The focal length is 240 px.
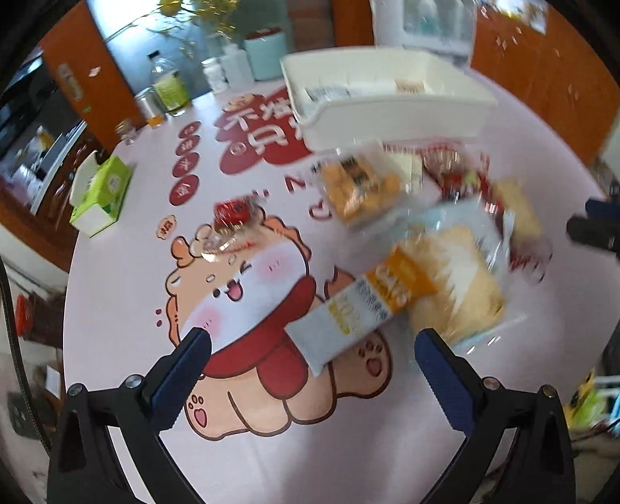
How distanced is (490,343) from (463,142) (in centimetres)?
29.9

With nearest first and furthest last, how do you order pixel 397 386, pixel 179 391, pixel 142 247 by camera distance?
pixel 179 391 → pixel 397 386 → pixel 142 247

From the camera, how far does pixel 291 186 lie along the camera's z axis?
0.291m

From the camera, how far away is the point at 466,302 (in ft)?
0.547

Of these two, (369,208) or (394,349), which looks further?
(369,208)

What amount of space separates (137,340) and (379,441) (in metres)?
0.275

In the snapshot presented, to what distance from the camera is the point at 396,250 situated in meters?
0.196

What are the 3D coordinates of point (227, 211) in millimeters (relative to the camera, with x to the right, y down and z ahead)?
(-87, -44, 246)

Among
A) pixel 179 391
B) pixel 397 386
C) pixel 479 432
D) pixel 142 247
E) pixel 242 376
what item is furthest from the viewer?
pixel 142 247

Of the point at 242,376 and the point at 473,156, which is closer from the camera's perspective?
the point at 242,376

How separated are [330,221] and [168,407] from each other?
0.744 feet

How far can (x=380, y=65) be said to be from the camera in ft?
1.234

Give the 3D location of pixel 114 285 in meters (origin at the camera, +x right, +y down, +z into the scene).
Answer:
(-0.277, 0.045, 0.262)

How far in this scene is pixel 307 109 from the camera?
1.129ft

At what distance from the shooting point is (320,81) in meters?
0.403

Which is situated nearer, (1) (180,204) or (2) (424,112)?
(2) (424,112)

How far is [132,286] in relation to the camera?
0.256m

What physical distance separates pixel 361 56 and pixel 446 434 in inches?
23.12

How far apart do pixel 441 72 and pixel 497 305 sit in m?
0.442

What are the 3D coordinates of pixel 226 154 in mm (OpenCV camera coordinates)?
(-130, -154, 347)

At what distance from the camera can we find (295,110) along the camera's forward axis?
0.255 meters

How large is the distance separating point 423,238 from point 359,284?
0.244ft

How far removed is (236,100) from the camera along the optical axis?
45.2 cm
